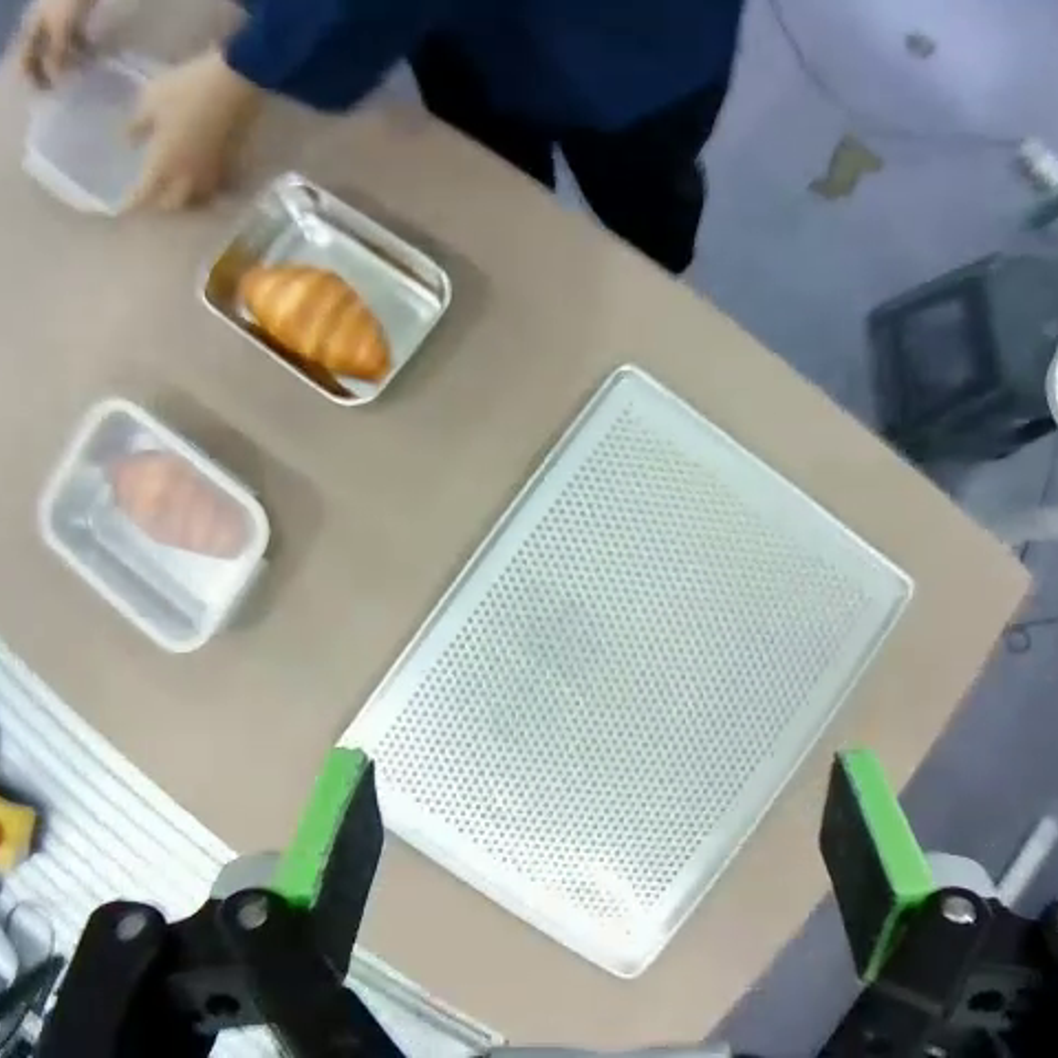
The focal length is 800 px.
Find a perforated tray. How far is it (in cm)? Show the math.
Position in the image: (631, 664)
Endpoints: (471, 886), (775, 472)
Apparent size = √((775 − 471)² + (886 − 472)²) = 514 px
Actual size ≈ 41.3 cm
Depth = focal length × actual size / apparent size = 800 × 41.3 / 514 = 64.3 cm
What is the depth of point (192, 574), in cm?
59.2
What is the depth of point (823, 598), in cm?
62.8
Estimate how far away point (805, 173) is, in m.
1.602
